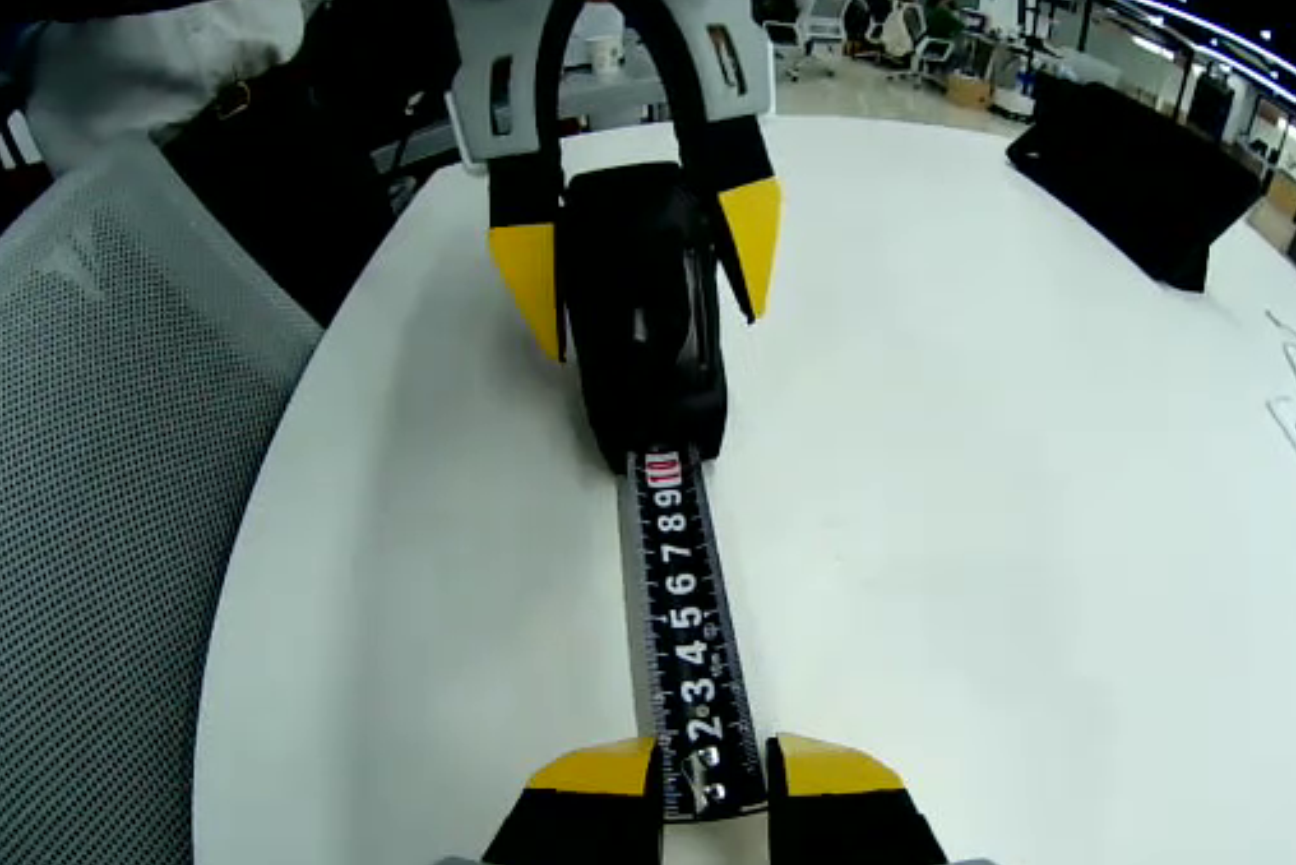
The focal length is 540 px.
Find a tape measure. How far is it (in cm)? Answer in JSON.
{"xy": [692, 662], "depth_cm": 13.2}
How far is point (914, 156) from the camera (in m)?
0.39
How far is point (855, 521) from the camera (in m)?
0.17
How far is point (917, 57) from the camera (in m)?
3.32
